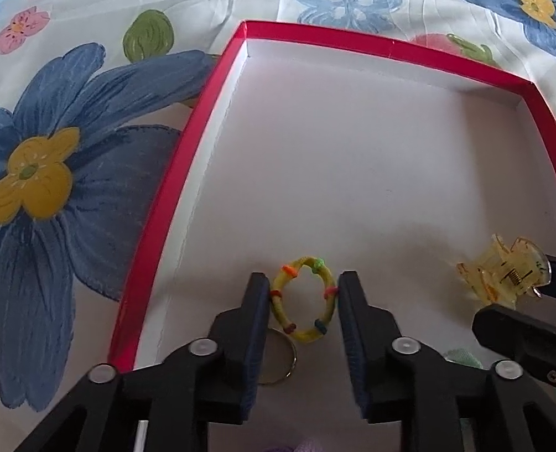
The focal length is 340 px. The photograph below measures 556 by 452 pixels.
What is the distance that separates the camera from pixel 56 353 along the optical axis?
0.129 meters

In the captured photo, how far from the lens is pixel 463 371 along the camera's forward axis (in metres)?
0.068

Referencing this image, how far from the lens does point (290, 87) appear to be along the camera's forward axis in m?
0.195

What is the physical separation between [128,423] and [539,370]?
116 millimetres

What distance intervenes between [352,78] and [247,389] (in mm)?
192

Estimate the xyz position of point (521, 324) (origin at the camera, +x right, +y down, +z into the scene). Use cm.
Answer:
(8.1, 3.5, 9.0)

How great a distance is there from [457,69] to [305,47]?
105 mm

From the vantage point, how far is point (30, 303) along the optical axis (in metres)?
0.142

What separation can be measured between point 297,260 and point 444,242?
7.1cm

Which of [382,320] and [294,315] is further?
[294,315]

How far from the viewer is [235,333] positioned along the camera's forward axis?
8.9 cm

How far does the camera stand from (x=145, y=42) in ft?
0.810

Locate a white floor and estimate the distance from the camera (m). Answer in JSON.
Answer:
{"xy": [260, 181], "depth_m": 0.163}

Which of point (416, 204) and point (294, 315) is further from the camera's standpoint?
point (416, 204)

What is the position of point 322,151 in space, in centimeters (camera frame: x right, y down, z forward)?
(2.3, -3.8, 17.3)

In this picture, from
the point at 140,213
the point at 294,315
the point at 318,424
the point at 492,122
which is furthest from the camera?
the point at 492,122

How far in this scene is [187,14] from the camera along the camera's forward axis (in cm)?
25.6

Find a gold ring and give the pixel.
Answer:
(278, 362)

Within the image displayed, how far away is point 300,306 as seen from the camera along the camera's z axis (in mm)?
135
